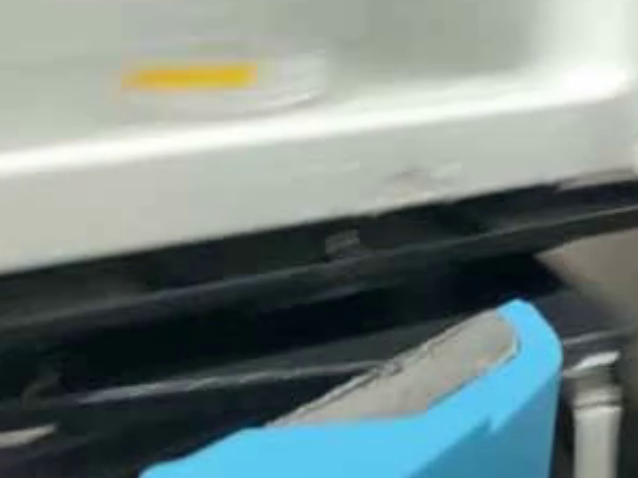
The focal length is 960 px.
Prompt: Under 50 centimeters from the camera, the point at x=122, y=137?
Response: yes

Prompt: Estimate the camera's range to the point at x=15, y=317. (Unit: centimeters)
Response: about 31.5 centimeters

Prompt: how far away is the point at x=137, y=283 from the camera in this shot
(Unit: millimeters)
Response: about 337 millimeters

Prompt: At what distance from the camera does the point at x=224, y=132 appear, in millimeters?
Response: about 337 millimeters

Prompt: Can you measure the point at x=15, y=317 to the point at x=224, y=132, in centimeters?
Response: about 9.1 centimeters

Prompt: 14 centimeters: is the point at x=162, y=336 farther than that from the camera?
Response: yes

